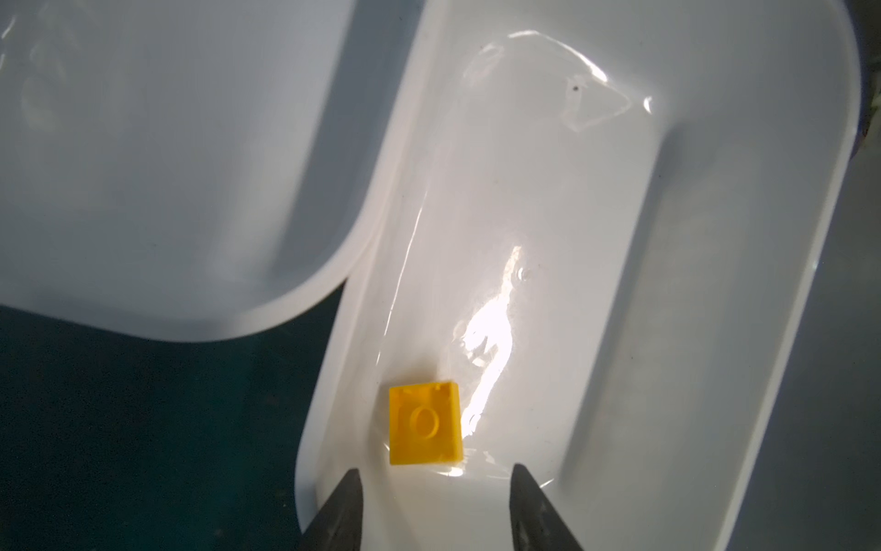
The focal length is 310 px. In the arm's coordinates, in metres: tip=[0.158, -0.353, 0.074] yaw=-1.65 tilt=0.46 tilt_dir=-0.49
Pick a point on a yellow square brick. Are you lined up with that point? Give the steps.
Yellow square brick: at (423, 406)
Spot straight below the gripper: (420, 437)
Gap right in the picture ≈ 0.002 m
Gap up in the picture ≈ 0.011 m
Picture right, in the arm's axes = (cos(yaw), sin(yaw)) = (cos(-1.65), sin(-1.65)) = (-0.079, -0.997)
Picture up, in the arm's axes = (-sin(yaw), cos(yaw)) = (0.997, -0.079)
Move = gap right × picture right + gap up × picture up = 0.002 × (-0.079, -0.997) + 0.011 × (0.997, -0.079) = (0.011, -0.003) m
Target = tip + move = (0.158, -0.353) + (0.011, -0.003) = (0.169, -0.356) m
Length of the move = √(0.011² + (-0.003)²) = 0.011 m
Lined up (within 0.02 m)? 0.011 < 0.02, so yes
